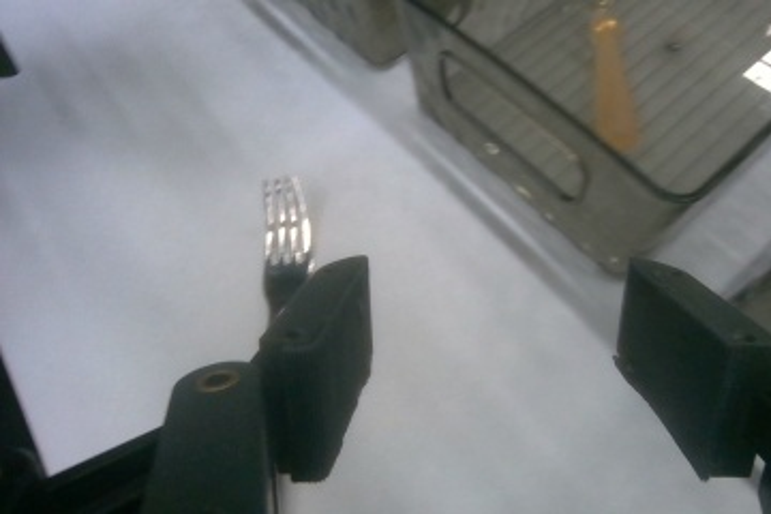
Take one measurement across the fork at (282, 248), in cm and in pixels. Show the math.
Physical size ≈ 2.3 cm
Opposite edges: (266, 248), (311, 248)
Size in the image = 311 - 266 = 45 px
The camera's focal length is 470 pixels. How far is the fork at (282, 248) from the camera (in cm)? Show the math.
Depth = focal length · physical size / size in the image = 470 · 2.3 / 45 = 24.0 cm
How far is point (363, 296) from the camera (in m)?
0.09
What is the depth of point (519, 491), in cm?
18.3
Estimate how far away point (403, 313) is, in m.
0.21
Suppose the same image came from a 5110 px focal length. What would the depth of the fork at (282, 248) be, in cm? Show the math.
Depth = focal length · physical size / size in the image = 5110 · 2.3 / 45 = 261.2 cm
